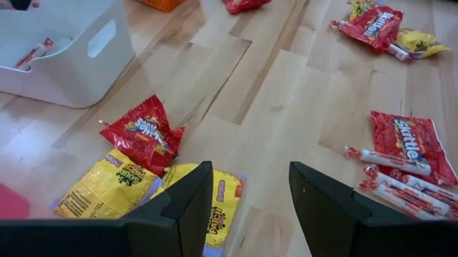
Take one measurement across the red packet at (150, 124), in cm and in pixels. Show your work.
Real size ~ 6.4 cm
Opposite edges: (126, 155), (164, 108)
Apparent size = sqrt((164 - 126)**2 + (155 - 108)**2) = 60 px
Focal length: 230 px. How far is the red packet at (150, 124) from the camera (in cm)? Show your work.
Distance = focal length * real size / apparent size = 230 * 6.4 / 60 = 24.5 cm
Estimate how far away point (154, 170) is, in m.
0.219
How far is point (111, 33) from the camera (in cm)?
28.2
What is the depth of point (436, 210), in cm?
20.7
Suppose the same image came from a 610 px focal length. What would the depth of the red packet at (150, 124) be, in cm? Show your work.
Distance = focal length * real size / apparent size = 610 * 6.4 / 60 = 65.1 cm
